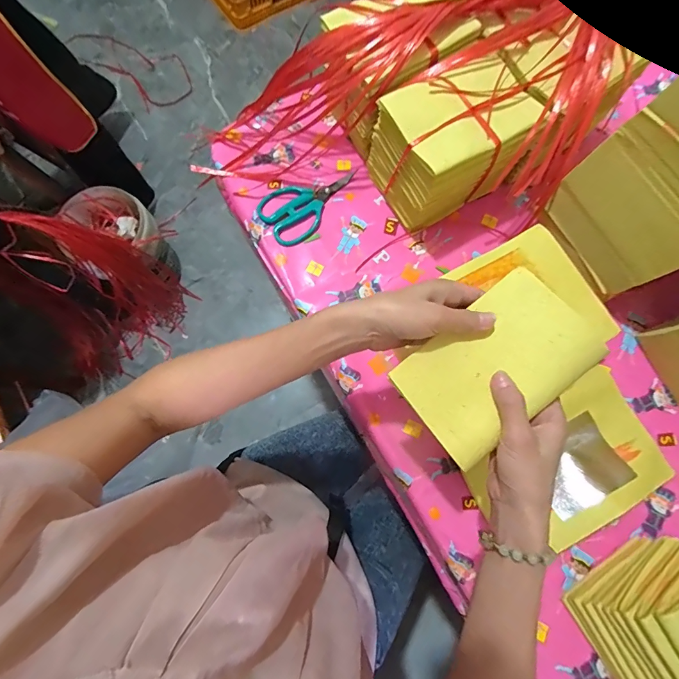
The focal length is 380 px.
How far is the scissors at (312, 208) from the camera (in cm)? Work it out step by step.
Edges: (273, 235), (356, 169)
True size parallel to the image plane ≈ 15.4 cm
Size in pixels = √((356 - 273)² + (235 - 169)²) = 106 px
Distance = focal length × true size / size in pixels = 380 × 15.4 / 106 = 55.2 cm
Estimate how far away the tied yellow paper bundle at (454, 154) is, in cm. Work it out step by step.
Edges: (382, 193), (541, 103)
True size parallel to the image plane ≈ 23.9 cm
Size in pixels = √((541 - 382)² + (193 - 103)²) = 183 px
Distance = focal length × true size / size in pixels = 380 × 23.9 / 183 = 49.6 cm
